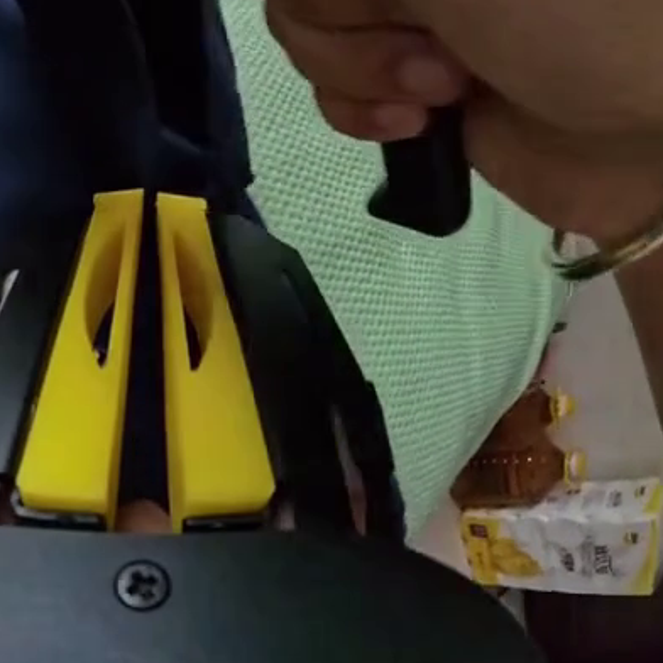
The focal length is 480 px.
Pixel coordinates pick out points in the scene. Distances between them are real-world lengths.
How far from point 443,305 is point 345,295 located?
15.9 centimetres

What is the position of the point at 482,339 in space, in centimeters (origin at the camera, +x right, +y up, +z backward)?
(17.4, -1.3, -55.6)

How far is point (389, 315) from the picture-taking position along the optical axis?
0.41 meters

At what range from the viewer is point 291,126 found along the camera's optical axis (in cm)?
34.3

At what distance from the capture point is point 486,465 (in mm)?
1636

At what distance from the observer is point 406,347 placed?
0.42 m

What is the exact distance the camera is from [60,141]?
210mm

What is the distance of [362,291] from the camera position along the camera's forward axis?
0.38 m

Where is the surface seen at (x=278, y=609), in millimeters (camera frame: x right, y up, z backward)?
(-4, -34, -55)

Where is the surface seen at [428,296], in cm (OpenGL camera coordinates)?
(9.3, 3.0, -46.3)

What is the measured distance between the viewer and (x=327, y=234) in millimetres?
356

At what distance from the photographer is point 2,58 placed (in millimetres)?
187

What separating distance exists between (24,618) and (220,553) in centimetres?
2.5

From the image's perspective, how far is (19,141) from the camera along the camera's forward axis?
19.4 centimetres

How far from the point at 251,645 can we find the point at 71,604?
0.02m
